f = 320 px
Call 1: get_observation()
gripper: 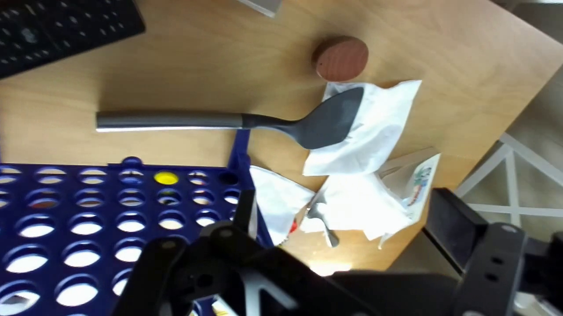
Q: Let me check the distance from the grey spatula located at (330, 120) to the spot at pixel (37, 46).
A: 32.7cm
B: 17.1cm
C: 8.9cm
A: A
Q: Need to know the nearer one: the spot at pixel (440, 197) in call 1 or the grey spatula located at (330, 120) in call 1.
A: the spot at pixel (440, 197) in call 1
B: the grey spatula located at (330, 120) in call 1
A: A
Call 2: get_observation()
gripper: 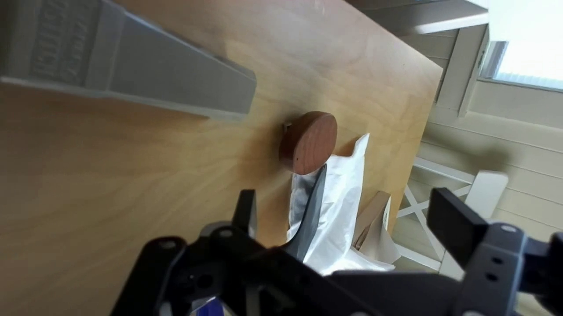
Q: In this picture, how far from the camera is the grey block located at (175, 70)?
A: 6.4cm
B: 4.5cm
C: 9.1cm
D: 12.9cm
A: D
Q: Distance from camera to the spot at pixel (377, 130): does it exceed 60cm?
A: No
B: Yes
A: A
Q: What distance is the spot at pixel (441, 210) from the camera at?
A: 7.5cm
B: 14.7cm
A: B
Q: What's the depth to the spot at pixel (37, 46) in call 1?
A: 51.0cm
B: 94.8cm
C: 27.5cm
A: C
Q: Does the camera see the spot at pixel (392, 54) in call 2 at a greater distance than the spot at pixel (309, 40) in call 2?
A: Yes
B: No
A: A
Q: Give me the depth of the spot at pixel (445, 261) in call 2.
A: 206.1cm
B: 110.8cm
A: B
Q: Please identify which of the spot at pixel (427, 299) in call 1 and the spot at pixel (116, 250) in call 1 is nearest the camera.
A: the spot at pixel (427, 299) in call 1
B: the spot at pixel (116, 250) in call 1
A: A
